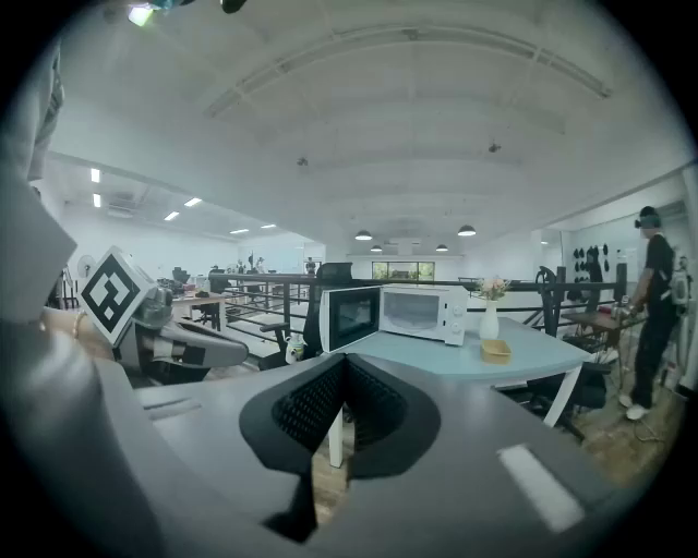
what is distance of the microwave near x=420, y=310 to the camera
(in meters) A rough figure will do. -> 0.76 meters
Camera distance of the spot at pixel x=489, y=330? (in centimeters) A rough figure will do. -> 63 centimeters
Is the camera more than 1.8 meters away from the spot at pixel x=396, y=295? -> No
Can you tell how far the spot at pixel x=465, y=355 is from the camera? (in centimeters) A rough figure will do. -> 53 centimeters
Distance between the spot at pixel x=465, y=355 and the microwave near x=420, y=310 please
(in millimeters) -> 289 millimeters
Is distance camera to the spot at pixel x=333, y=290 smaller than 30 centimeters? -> No
